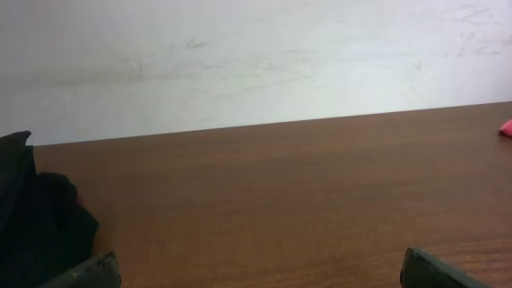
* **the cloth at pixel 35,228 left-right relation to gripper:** Left
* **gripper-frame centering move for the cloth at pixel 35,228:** Left by 9.3 in, then down by 4.7 in
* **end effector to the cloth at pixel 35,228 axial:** 6.5 in
